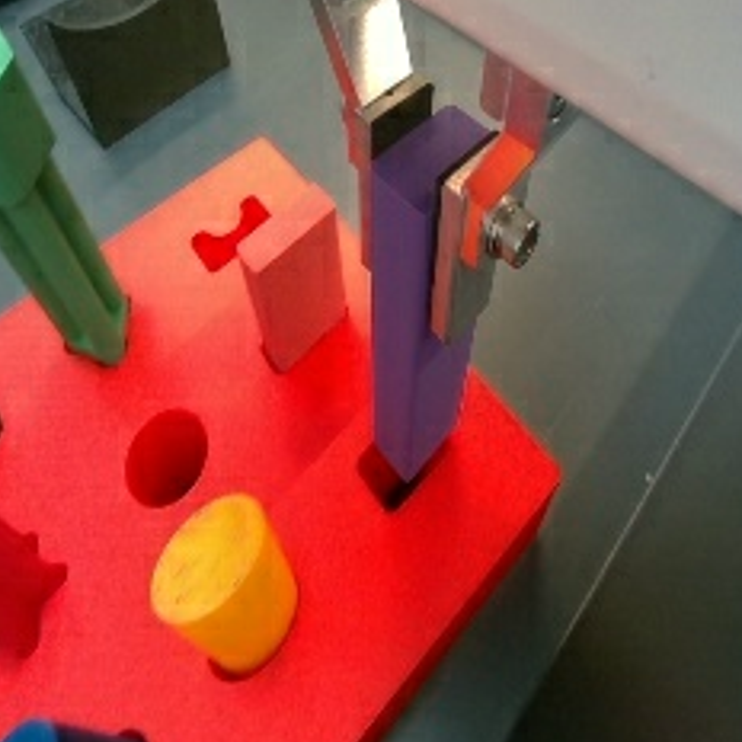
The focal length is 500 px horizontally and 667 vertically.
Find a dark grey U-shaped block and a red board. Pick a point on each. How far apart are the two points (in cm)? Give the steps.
Dark grey U-shaped block: at (119, 52), depth ≈ 36.3 cm
Red board: at (385, 596), depth ≈ 18.8 cm
Offset across the image ≈ 31.0 cm
Depth offset = 36.3 − 18.8 = 17.5 cm
Distance = √(offset across the image² + depth offset²) = √(31.0² + 17.5²) = 35.6 cm
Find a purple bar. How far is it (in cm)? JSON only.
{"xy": [417, 382], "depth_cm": 15.7}
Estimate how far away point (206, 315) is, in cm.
24.7
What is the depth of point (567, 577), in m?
0.238
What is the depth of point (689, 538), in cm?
19.6
